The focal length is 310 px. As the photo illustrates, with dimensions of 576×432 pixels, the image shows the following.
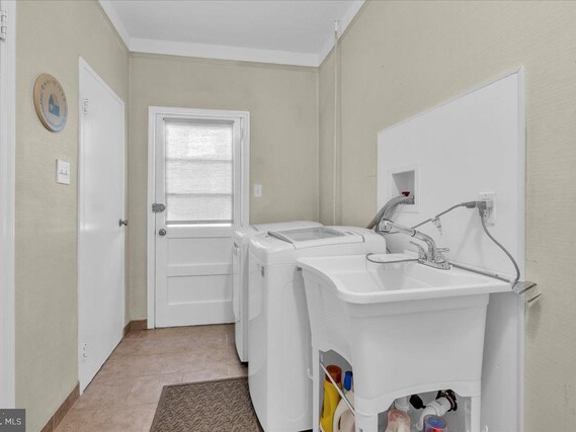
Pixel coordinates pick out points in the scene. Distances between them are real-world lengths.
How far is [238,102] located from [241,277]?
1.77 meters

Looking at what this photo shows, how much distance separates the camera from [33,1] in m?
1.36

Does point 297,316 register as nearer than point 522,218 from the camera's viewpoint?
No

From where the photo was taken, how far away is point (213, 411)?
1.69 metres

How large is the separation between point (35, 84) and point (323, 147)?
218 centimetres

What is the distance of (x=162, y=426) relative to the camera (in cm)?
157

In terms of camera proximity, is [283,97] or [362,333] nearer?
[362,333]

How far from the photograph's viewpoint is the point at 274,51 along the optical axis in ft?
9.82

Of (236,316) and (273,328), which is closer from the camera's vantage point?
(273,328)

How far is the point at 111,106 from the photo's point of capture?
231 cm

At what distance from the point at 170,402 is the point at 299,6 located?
2.76 meters

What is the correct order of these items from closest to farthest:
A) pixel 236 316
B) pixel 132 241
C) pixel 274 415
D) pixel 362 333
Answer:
pixel 362 333 → pixel 274 415 → pixel 236 316 → pixel 132 241

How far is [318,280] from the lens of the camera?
3.91 feet

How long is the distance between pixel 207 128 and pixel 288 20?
1.14 metres

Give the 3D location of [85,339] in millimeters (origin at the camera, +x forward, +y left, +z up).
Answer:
(1871, 1230, -749)

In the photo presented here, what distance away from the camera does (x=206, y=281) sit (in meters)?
2.91

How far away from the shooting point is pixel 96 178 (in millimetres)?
2031

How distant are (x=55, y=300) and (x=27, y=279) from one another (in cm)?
27

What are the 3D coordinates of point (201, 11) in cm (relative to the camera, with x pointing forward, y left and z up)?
(236, 65, 155)

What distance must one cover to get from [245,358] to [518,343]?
1.59 m

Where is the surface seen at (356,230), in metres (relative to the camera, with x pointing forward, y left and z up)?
(1.75, -0.38, -0.08)

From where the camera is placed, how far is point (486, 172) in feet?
3.72

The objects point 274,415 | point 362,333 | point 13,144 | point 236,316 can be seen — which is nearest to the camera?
point 362,333
